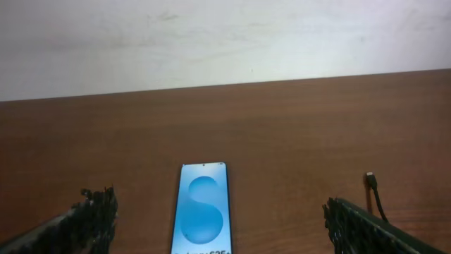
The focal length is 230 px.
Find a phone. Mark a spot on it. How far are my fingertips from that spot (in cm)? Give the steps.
Where the fingertips would meet: at (223, 208), depth ≈ 9.5 cm
Phone: at (202, 233), depth ≈ 28.7 cm
Forward = object depth - fingertip depth = 28.7 - 9.5 = 19.2 cm
Right of the fingertips ≈ -2.8 cm
Down from the fingertips ≈ 10.0 cm
Total distance = √(forward² + right² + down²) = √(19.2² + (-2.8)² + 10.0²) = 21.8 cm
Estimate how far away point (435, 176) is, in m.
0.350
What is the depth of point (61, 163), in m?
0.401
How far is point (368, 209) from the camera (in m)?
0.312
